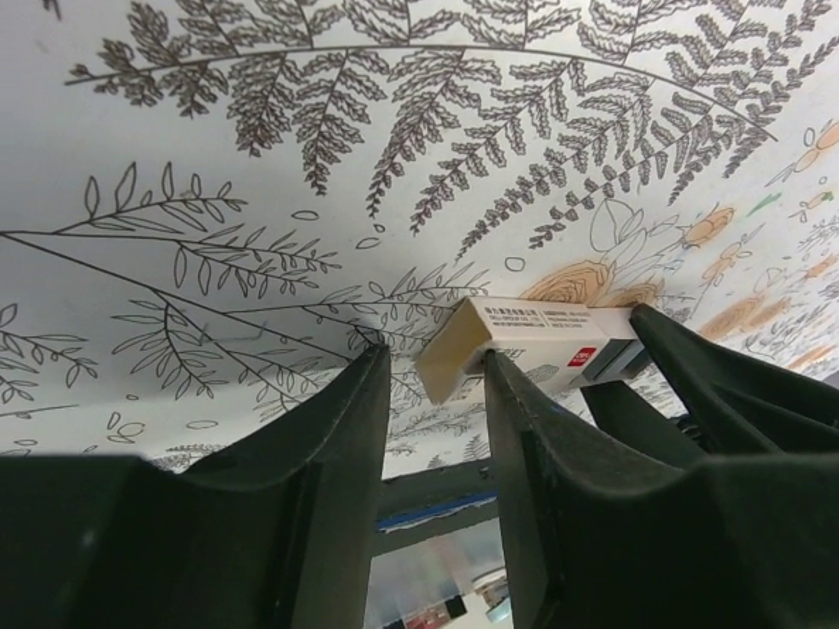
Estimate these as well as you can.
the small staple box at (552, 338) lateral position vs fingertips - 3.3 cm right
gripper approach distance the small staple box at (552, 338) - 1.0 cm
